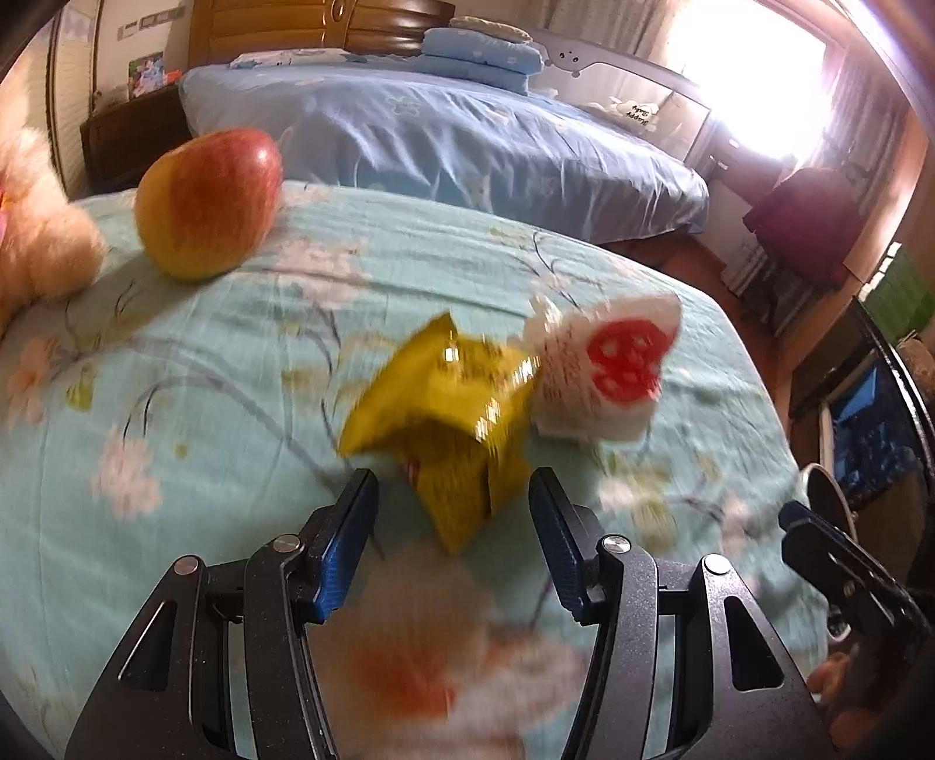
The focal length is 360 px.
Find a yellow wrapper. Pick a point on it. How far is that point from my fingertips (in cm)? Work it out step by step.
Where the fingertips would meet: at (449, 479), depth ≈ 13.1 cm
Yellow wrapper: at (449, 402), depth ≈ 9.9 cm
Ahead = object depth - fingertip depth = 9.9 - 13.1 = -3.2 cm
Right of the fingertips ≈ 0.0 cm
Down from the fingertips ≈ -3.0 cm
Distance = sqrt(ahead^2 + right^2 + down^2) = sqrt((-3.2)^2 + 0.0^2 + (-3.0)^2) = 4.4 cm
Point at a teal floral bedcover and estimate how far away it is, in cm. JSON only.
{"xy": [170, 418], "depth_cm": 11.5}
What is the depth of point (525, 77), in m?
1.13
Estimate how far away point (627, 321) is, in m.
0.12
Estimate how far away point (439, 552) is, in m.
0.11
